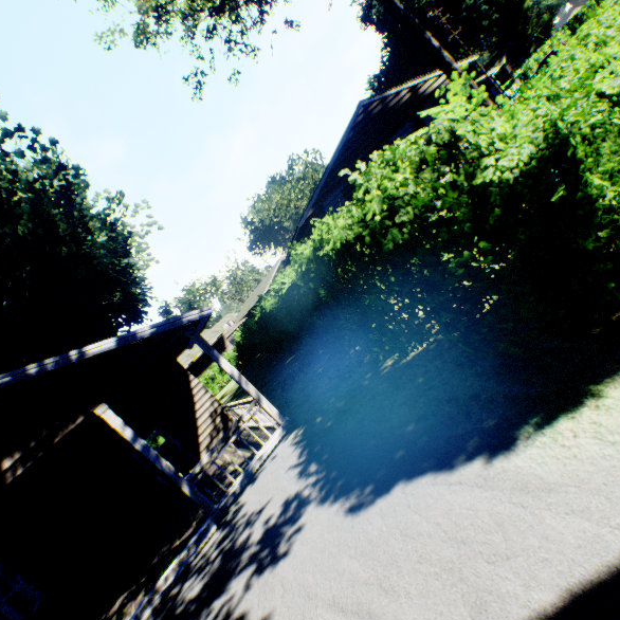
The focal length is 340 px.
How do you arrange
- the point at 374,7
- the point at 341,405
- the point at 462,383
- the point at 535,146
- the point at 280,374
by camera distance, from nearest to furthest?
the point at 535,146 → the point at 462,383 → the point at 341,405 → the point at 280,374 → the point at 374,7

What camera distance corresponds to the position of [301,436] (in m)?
7.68

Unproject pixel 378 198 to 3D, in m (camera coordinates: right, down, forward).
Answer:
(0.72, -1.17, 3.60)

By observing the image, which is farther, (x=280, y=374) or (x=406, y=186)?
(x=280, y=374)

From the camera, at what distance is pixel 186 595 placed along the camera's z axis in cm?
579

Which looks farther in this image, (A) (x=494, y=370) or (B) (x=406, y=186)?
(A) (x=494, y=370)

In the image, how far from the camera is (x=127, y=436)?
7.12 meters

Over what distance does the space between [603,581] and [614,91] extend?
13.9ft

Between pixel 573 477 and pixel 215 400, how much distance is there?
38.9 ft

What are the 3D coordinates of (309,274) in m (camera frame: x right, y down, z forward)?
(-0.01, -0.70, 6.72)

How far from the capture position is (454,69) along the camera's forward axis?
14.3 m

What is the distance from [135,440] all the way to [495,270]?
7455 mm

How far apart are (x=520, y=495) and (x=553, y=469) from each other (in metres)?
0.36

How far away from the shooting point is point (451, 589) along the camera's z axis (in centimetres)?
264

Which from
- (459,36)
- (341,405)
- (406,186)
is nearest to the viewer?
(406,186)

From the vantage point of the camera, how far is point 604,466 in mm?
2547

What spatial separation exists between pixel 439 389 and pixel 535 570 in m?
2.76

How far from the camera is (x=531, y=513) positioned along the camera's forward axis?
266 cm

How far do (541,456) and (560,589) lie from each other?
3.50 feet

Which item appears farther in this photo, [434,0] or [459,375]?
[434,0]

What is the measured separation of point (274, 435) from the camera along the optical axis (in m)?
8.46

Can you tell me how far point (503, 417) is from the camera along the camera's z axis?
3670 mm

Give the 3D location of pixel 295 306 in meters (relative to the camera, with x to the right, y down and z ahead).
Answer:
(-0.42, -0.10, 9.88)
